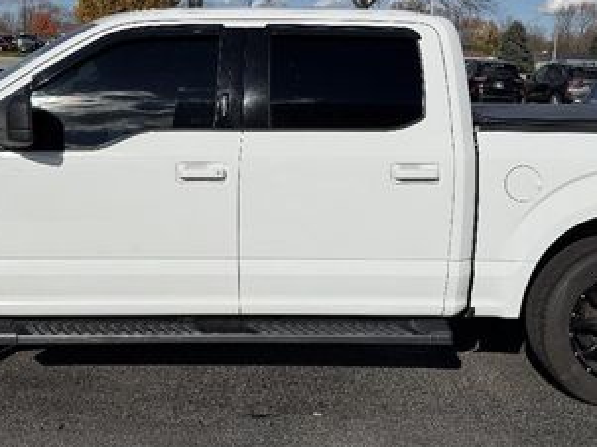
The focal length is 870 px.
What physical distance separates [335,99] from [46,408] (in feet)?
6.79

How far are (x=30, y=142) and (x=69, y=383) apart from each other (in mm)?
1387

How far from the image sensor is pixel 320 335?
433cm

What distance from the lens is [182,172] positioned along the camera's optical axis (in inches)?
161

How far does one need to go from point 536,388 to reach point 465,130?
1.48 m

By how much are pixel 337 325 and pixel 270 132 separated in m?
1.01

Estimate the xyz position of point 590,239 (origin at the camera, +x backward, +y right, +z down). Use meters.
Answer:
(-4.48, 1.47, 0.07)

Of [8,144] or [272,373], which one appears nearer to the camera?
[8,144]

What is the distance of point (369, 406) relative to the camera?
4.47m

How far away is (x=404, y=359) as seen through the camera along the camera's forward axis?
5.10 metres

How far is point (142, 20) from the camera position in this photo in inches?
166

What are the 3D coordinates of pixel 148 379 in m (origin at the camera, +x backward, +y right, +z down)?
(-4.69, -0.80, 0.81)

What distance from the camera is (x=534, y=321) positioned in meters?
4.47

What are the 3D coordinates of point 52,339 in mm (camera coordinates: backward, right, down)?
(-4208, -1181, 550)

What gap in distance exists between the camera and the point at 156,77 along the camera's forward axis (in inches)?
165

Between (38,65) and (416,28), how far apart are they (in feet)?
6.20

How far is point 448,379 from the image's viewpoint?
15.9 feet

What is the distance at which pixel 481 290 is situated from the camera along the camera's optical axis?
4.41 meters

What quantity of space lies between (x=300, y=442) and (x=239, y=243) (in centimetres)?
95
